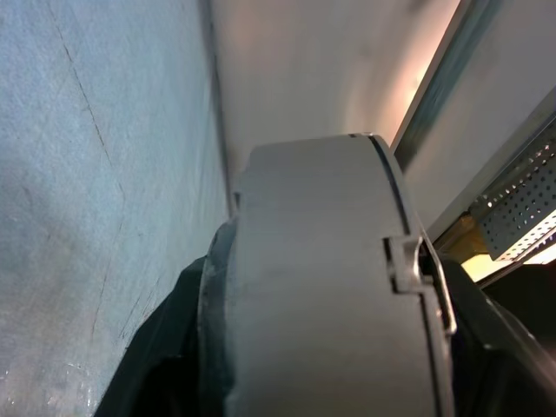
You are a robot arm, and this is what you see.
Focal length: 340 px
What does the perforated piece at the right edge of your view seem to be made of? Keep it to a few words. Metal, by the look of it
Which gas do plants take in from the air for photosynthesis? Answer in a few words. Carbon dioxide
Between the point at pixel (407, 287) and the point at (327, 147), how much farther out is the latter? Around 2.3 cm deeper.
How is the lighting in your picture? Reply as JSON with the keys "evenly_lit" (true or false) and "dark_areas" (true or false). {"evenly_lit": false, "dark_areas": true}
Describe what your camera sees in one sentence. A large grey object with a small clip or latch on its right side fills the lower middle of the view, next to a scuffed bluish-grey surface on the left, with plain panels above and a perforated dark piece at the right.
